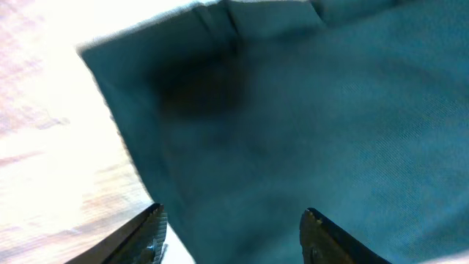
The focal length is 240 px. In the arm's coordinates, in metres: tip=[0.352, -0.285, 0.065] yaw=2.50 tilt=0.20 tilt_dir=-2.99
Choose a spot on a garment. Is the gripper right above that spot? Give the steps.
Garment: pixel (289, 103)
Where the gripper would land: (222, 164)
Offset right in the image ~ 0.037 m
Offset up in the image ~ 0.037 m
Image right, in the arm's axes = (cos(yaw), sin(yaw)) = (cos(2.50), sin(2.50)) = (-0.801, 0.598)
Image up, in the arm's axes = (-sin(yaw), cos(yaw)) = (-0.598, -0.801)
Move = offset right * image right + offset up * image up = 0.037 * (-0.801, 0.598) + 0.037 * (-0.598, -0.801) = (-0.052, -0.008) m
New position = tip + move = (0.352, -0.285) + (-0.052, -0.008) = (0.300, -0.293) m
Distance to move = sqrt((-0.052)**2 + (-0.008)**2) = 0.053 m
Lined up (within 0.02 m)? 0.053 >= 0.02, so no
